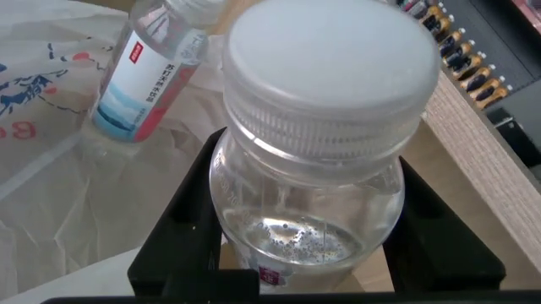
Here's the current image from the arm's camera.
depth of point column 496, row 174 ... 0.154 meters
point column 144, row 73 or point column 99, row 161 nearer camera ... point column 144, row 73
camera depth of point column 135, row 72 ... 0.197 meters
